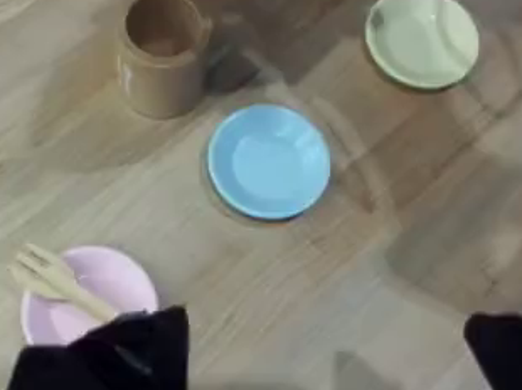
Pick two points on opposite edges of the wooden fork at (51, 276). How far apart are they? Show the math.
Actual size ≈ 6.0 cm
Opposite edges: (12, 259), (103, 300)
Size in pixels = √((103 − 12)² + (300 − 259)²) = 100 px
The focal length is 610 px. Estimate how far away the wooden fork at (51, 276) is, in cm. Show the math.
Depth = focal length × actual size ÷ size in pixels = 610 × 6.0 ÷ 100 = 36.6 cm
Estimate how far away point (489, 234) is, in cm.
40.1
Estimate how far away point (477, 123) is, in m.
0.422
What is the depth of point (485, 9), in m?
0.447
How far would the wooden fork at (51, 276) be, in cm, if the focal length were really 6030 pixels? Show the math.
Depth = focal length × actual size ÷ size in pixels = 6030 × 6.0 ÷ 100 = 361.8 cm
